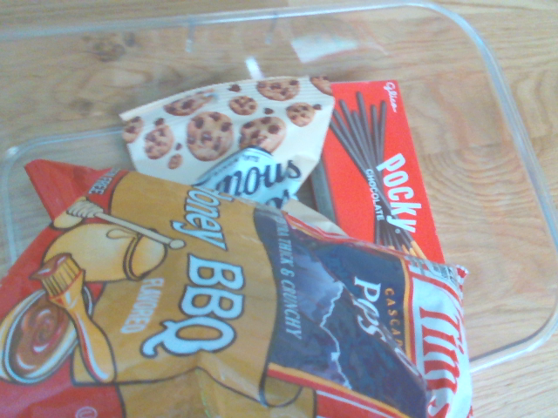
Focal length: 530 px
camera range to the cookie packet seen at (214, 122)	30.6 cm
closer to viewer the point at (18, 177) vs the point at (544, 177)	the point at (18, 177)
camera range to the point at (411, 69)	39.0 cm
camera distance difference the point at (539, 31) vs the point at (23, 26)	11.1 cm
